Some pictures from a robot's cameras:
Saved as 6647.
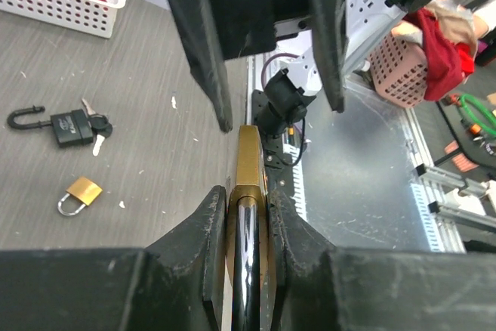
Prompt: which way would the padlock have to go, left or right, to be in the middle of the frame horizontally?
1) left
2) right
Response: 2) right

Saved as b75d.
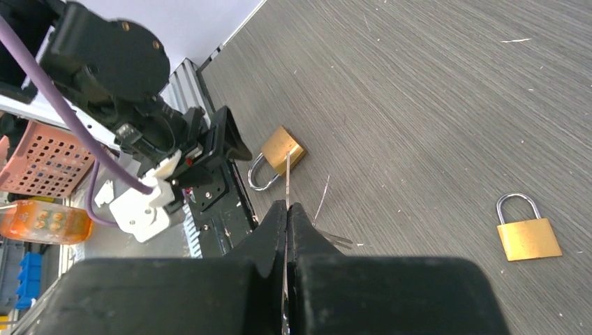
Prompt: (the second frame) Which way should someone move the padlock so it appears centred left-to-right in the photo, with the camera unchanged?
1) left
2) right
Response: 1) left

